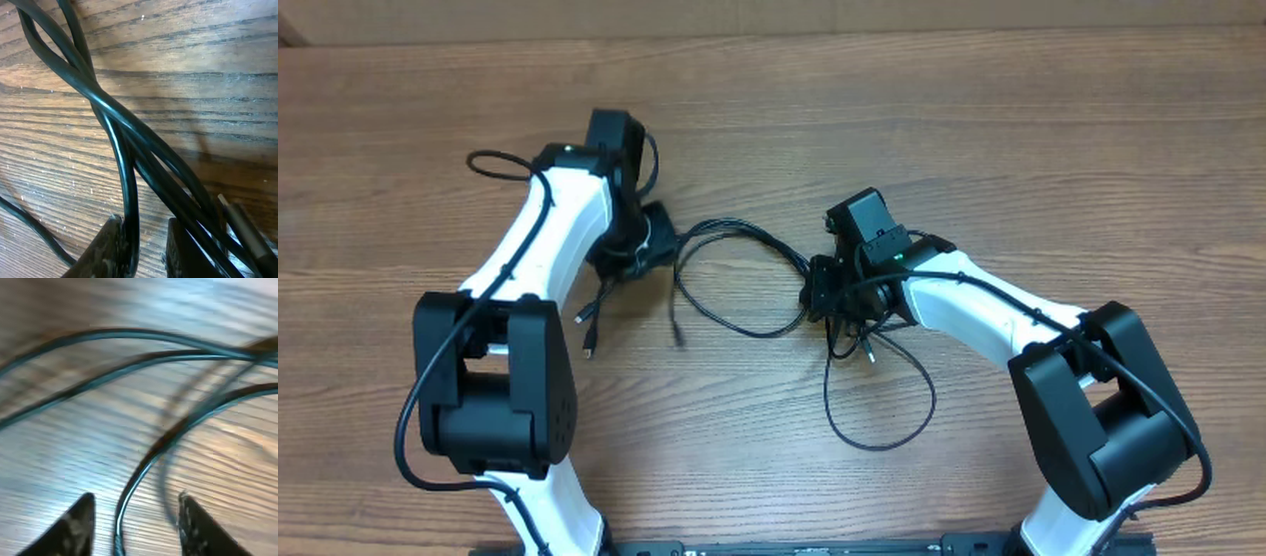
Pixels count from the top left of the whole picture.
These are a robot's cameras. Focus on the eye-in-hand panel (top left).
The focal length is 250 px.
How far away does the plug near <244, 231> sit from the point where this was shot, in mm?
~82 mm
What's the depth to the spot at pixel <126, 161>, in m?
~0.085 m
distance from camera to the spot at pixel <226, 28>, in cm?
~8.3 cm
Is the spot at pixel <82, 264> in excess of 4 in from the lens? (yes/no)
no
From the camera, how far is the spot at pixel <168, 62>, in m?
~0.096 m
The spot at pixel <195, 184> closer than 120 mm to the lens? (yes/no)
yes
